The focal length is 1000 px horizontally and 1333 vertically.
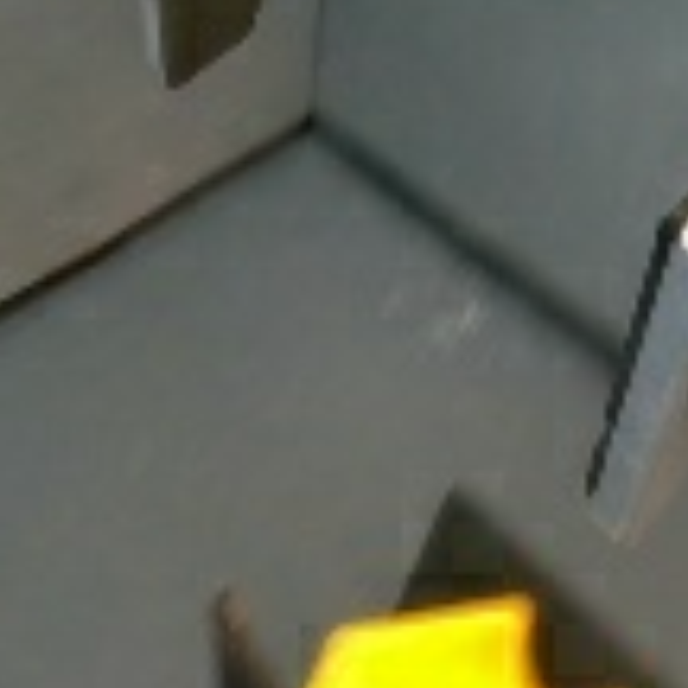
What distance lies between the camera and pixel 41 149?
45.1 cm

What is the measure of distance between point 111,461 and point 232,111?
0.17m

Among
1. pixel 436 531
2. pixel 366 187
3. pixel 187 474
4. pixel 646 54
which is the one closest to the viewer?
pixel 436 531

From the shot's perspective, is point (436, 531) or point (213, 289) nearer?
point (436, 531)

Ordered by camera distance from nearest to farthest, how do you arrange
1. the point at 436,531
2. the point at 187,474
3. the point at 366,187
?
the point at 436,531
the point at 187,474
the point at 366,187

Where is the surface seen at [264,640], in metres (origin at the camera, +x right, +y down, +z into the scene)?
(-0.028, 0.078, 0.345)

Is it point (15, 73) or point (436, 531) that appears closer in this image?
point (436, 531)

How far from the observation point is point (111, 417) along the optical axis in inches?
16.04

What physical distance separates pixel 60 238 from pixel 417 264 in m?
0.16

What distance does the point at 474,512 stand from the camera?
1.094 ft

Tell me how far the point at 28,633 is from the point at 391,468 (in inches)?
5.70

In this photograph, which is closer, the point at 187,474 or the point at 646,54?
the point at 187,474

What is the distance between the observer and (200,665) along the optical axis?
0.34m

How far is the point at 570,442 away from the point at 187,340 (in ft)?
0.55

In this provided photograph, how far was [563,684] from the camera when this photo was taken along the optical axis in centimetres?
31.0

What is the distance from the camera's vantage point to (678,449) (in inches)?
4.90

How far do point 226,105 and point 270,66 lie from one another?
0.03m

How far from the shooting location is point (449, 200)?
1.581 feet

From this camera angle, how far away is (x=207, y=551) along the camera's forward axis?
36.8 centimetres

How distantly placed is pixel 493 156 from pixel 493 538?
0.612 ft

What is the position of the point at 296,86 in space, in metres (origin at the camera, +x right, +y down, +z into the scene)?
(-0.025, -0.101, 0.530)

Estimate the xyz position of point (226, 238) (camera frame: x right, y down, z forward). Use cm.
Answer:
(-5.7, -3.7, 48.3)

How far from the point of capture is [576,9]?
46.9 centimetres
